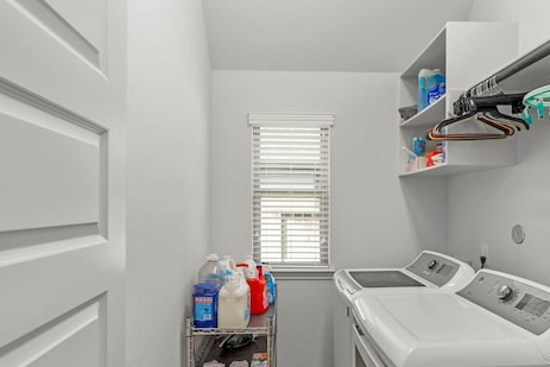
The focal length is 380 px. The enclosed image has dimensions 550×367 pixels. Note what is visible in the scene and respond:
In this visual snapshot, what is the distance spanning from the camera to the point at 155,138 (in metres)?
1.44

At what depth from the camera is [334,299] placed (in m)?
2.25

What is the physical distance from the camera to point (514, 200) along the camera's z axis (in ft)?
5.92

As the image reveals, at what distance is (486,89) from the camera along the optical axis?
58.4 inches

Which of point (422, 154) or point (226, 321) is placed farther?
point (422, 154)

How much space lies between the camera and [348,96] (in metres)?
2.69

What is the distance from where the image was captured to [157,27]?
1.50 m

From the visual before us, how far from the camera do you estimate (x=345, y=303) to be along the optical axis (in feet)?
6.14

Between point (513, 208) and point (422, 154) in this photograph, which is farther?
point (422, 154)

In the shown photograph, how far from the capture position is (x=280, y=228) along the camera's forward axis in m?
2.67

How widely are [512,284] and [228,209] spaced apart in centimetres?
179

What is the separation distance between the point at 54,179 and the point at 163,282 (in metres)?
0.99

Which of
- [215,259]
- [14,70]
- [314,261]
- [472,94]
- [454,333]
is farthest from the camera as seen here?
[314,261]

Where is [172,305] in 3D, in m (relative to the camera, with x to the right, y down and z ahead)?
(-0.44, 0.54, 1.65)

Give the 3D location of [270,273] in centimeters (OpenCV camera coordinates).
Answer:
(-3, 62, 254)

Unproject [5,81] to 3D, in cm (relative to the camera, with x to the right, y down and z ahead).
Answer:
(-33, -13, 49)

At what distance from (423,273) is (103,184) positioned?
6.40ft

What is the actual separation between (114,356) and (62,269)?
311mm

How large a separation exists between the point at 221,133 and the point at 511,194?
1.85 m

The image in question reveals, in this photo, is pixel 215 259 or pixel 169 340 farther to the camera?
pixel 215 259

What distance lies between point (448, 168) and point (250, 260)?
1.26 meters

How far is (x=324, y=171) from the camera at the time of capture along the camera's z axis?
105 inches

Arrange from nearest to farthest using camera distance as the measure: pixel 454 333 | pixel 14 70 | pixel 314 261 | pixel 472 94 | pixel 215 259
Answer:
pixel 14 70 → pixel 454 333 → pixel 472 94 → pixel 215 259 → pixel 314 261
